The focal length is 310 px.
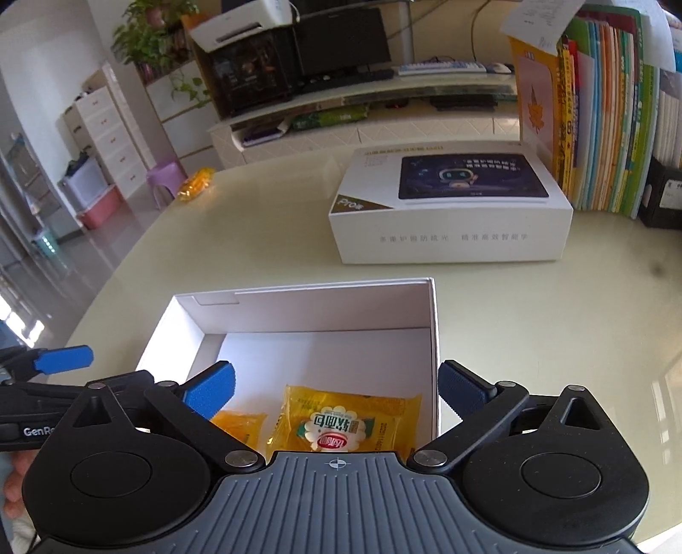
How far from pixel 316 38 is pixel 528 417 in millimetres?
1505

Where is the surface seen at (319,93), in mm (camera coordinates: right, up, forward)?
(-75, 825, 1135)

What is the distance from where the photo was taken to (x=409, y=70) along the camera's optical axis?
100.7 cm

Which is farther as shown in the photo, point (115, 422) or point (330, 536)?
point (115, 422)

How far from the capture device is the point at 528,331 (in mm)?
211

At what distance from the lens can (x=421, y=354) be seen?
0.723 feet

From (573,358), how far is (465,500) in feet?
0.71

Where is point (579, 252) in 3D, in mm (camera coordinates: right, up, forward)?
(237, 39, 245)

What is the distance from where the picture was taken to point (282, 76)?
3.581 ft

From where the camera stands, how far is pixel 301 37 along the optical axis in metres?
1.06

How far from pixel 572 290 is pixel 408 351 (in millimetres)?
161

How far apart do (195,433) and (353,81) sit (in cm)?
140.9

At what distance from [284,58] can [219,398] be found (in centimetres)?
140.3

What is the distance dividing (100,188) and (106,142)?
0.34 m

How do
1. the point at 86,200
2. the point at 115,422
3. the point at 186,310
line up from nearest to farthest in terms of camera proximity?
the point at 115,422, the point at 186,310, the point at 86,200

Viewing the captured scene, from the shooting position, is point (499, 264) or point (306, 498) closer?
point (306, 498)

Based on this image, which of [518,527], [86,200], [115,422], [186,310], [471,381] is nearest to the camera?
[518,527]

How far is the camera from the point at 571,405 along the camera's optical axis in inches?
2.75

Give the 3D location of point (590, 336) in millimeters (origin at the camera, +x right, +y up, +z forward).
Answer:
(207, -35, 200)

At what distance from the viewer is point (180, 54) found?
1.16 m

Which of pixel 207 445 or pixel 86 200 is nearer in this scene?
pixel 207 445

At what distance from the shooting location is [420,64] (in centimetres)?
103.1

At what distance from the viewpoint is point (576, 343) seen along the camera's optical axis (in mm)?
199
